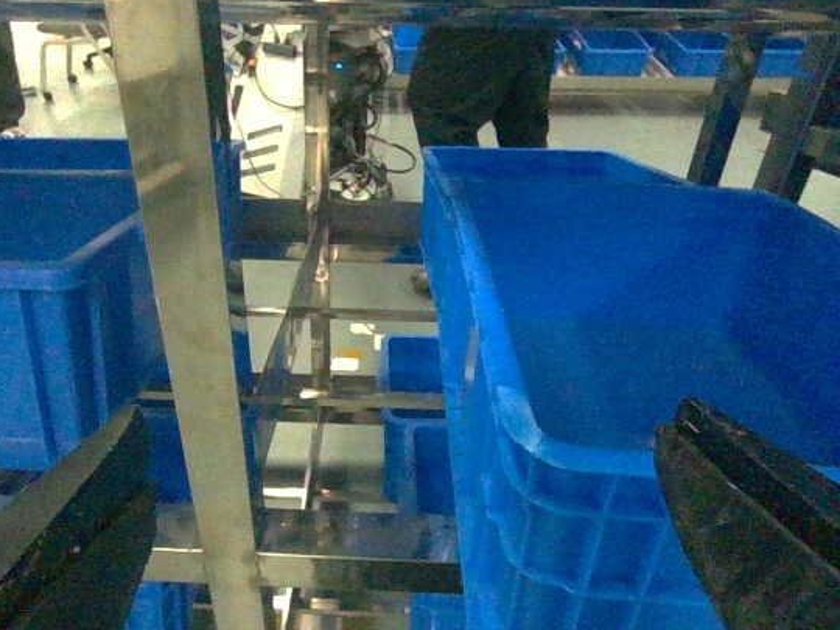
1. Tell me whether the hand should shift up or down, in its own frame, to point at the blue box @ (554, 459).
The gripper should go down.
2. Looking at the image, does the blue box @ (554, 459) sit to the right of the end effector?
yes
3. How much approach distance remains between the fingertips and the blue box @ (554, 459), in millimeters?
It's 96mm.
